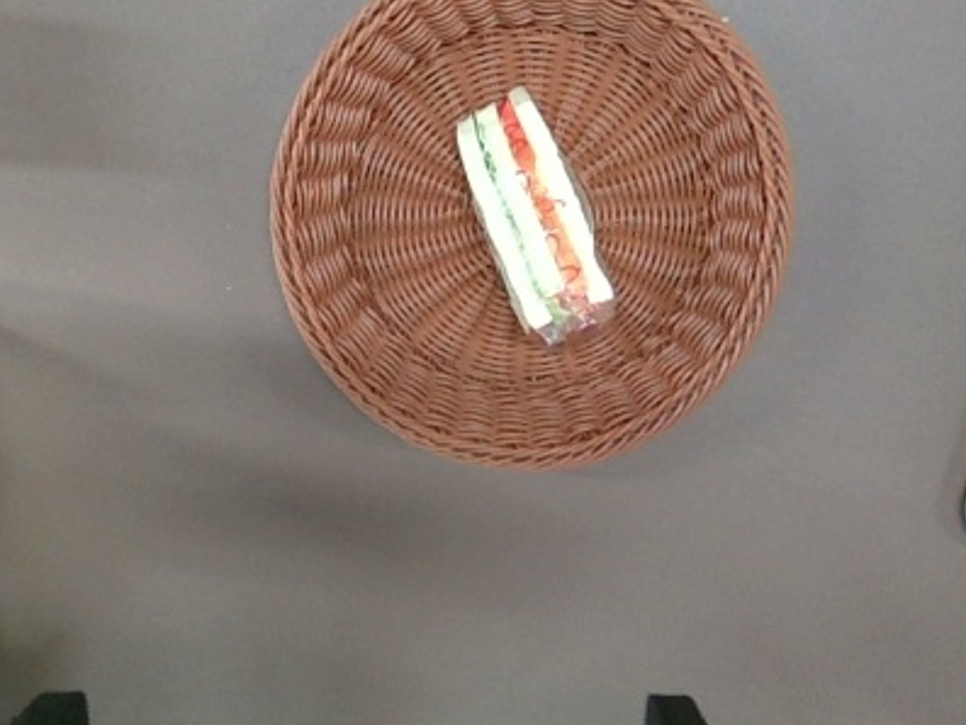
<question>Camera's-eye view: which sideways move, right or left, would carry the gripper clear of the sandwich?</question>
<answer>Left.</answer>
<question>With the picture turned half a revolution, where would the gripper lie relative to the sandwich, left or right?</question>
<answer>Right.</answer>
